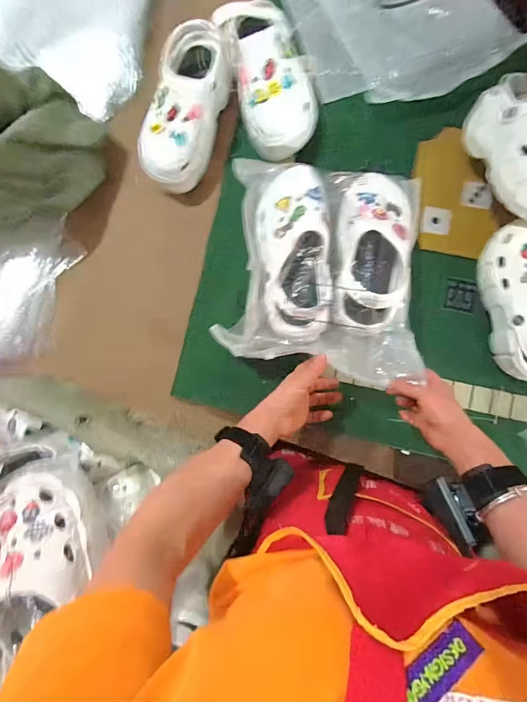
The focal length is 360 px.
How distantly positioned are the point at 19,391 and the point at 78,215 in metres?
0.326

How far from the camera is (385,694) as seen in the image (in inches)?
5.83

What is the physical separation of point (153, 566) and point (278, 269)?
38.0cm

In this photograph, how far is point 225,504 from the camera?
36.2cm

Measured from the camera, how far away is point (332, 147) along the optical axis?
2.050 feet

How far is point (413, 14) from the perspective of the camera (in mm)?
622

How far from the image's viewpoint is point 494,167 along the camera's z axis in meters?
0.525

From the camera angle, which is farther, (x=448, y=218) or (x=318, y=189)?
(x=448, y=218)

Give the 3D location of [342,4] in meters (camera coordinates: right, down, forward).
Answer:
(0.134, -0.590, 0.620)

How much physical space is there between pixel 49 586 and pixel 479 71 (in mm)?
940

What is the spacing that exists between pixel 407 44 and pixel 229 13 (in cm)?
30.5

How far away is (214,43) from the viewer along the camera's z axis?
22.11 inches

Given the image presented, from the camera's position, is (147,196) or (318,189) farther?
(147,196)

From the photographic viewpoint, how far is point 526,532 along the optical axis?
32.2 centimetres

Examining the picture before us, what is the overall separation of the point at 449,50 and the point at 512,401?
59.0cm

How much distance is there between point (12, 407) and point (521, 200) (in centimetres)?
85.5

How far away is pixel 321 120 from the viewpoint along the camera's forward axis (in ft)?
2.057

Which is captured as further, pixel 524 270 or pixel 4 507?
pixel 524 270

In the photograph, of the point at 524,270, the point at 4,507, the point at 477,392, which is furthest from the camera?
the point at 477,392

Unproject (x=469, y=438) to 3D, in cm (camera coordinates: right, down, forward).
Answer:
(22.2, 9.5, 39.3)

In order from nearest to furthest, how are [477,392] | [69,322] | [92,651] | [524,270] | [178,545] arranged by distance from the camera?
1. [92,651]
2. [178,545]
3. [524,270]
4. [477,392]
5. [69,322]

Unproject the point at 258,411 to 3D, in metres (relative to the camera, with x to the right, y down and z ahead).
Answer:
(-0.006, 0.074, 0.445)

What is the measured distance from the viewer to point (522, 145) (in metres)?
0.489
